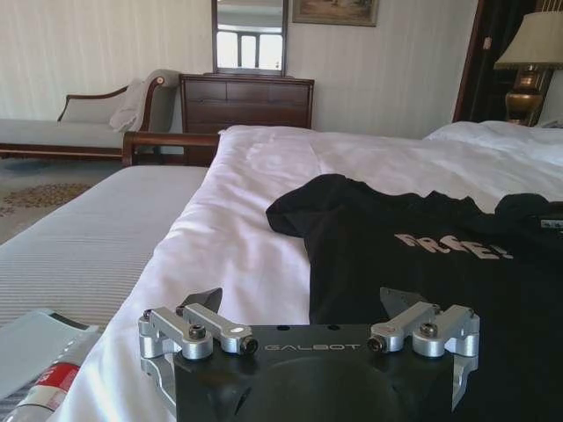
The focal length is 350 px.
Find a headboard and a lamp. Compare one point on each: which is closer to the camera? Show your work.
Headboard: pixel (217, 101), depth ~ 300.4 cm
Lamp: pixel (537, 47), depth ~ 213.7 cm
Depths: 213.7 < 300.4
Closer: lamp
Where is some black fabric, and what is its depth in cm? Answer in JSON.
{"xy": [433, 246], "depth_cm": 49.4}
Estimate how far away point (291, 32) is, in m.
3.281
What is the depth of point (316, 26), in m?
3.274
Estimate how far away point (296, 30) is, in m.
3.274
